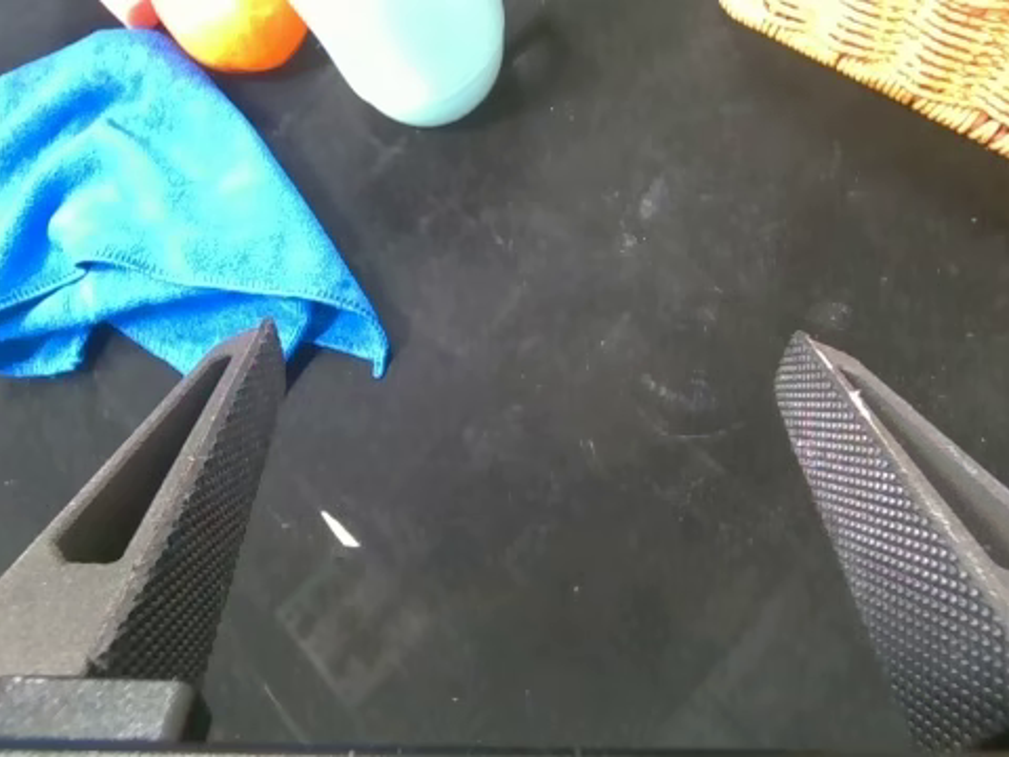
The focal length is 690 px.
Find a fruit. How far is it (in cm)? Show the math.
Position in the image: (238, 34)
Edges: (173, 35), (303, 35)
Apparent size = 303 - 173 = 130 px
Actual size ~ 5.9 cm
Distance from the camera = focal length * actual size / apparent size = 690 * 5.9 / 130 = 31.3 cm
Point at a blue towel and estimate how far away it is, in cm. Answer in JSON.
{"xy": [154, 238], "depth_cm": 29.2}
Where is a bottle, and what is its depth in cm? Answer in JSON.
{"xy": [415, 49], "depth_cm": 25.5}
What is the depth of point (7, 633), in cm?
7.1
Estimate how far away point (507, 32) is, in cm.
30.9
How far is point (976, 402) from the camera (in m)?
0.228
